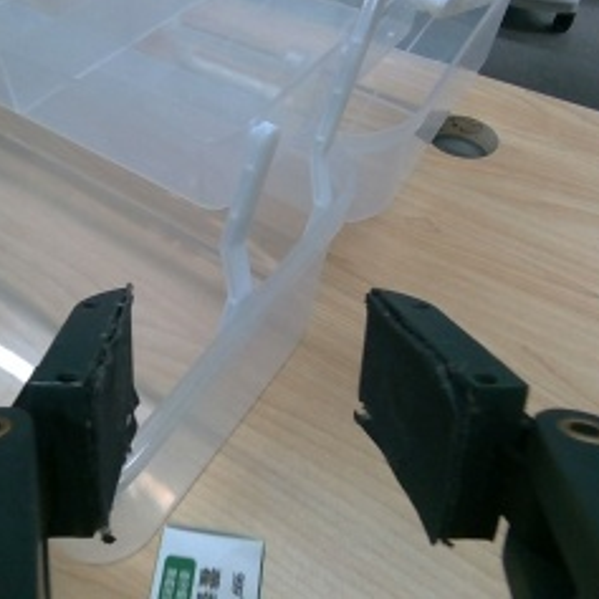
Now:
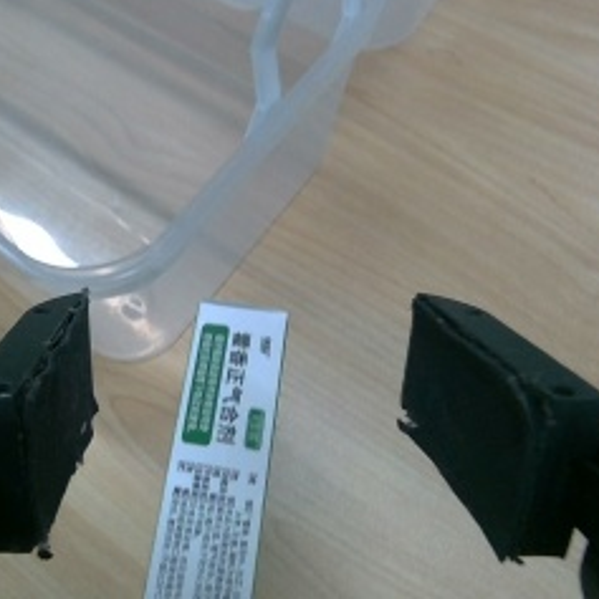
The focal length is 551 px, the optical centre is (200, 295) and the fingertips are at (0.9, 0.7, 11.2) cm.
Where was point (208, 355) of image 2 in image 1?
[171, 594]
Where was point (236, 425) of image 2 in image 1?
out of view
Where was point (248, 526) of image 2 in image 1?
out of view
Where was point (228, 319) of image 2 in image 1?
[195, 550]
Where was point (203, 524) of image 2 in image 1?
out of view
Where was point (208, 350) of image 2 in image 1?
[171, 589]
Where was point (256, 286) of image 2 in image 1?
[239, 471]
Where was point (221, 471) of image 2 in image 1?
out of view
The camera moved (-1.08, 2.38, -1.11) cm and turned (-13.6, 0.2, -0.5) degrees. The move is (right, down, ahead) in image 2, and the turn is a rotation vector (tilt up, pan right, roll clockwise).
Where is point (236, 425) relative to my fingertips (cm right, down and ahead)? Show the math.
Same point in image 1: out of view, so can't triangulate
Depth by eye ≈ 15.1 cm
Right of the camera = (x - centre x) · depth / focal length = (236 - 200) · 15.1 / 551 = 1.0 cm
Down from the camera = (y - centre y) · depth / focal length = (425 - 295) · 15.1 / 551 = 3.6 cm
From the fingertips = (right, down, depth) - fingertips = (1.0, 3.6, 15.1) - (0.9, 0.7, 11.2) = (0.1, 2.9, 3.9) cm
Between the fingers? no
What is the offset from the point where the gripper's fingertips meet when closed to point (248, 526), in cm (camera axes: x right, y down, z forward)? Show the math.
Same point in image 1: out of view, so can't triangulate
Depth by eye ≈ 14.1 cm
Right of the camera = (x - centre x) · depth / focal length = (248 - 200) · 14.1 / 551 = 1.2 cm
Down from the camera = (y - centre y) · depth / focal length = (526 - 295) · 14.1 / 551 = 5.9 cm
From the fingertips = (right, down, depth) - fingertips = (1.2, 5.9, 14.1) - (0.9, 0.7, 11.2) = (0.3, 5.2, 2.9) cm
Between the fingers? no
